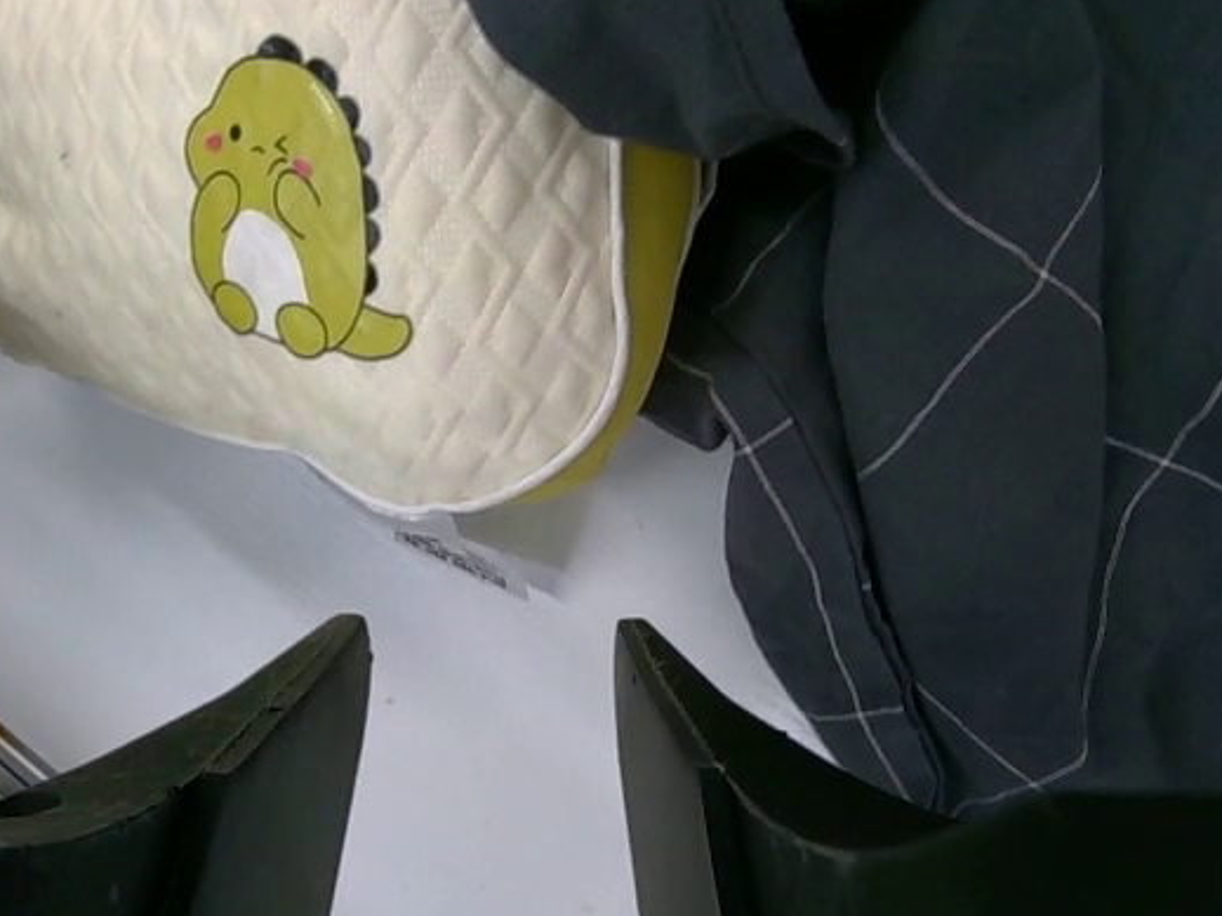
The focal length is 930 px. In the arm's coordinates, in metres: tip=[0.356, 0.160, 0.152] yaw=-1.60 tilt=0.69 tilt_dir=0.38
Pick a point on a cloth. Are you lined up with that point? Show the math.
Cloth: pixel (935, 580)
Where the gripper would land if it went straight down: (642, 485)
Offset right in the picture ≈ 0.079 m
Offset up in the picture ≈ -0.011 m
Picture right, in the arm's axes = (cos(yaw), sin(yaw)) = (cos(-1.60), sin(-1.60)) = (-0.029, -1.000)
Picture up, in the arm's axes = (-sin(yaw), cos(yaw)) = (1.000, -0.029)
Move = offset right × picture right + offset up × picture up = 0.079 × (-0.029, -1.000) + (-0.011) × (1.000, -0.029) = (-0.013, -0.079) m
Goal = tip + move = (0.356, 0.160) + (-0.013, -0.079) = (0.343, 0.081) m
Length of the move = √((-0.013)² + (-0.079)²) = 0.080 m
Lined up (within 0.02 m)? 0.080 ≥ 0.02, so no
